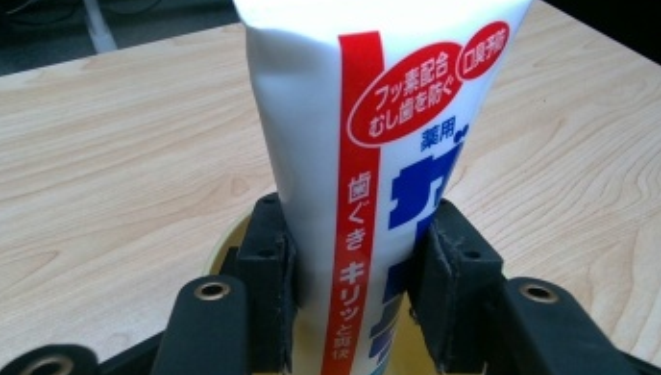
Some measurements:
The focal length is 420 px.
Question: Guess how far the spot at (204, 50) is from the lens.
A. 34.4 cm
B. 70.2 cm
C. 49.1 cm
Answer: A

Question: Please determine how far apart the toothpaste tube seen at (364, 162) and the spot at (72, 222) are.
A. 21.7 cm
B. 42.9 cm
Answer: A

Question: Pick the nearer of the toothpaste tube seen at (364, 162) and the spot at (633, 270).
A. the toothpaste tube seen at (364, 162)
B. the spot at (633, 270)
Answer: A

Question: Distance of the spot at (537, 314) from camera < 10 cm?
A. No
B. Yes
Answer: B

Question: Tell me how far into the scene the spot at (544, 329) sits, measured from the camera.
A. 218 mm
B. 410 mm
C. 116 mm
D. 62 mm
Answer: D

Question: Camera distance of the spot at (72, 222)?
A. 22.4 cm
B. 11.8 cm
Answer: A

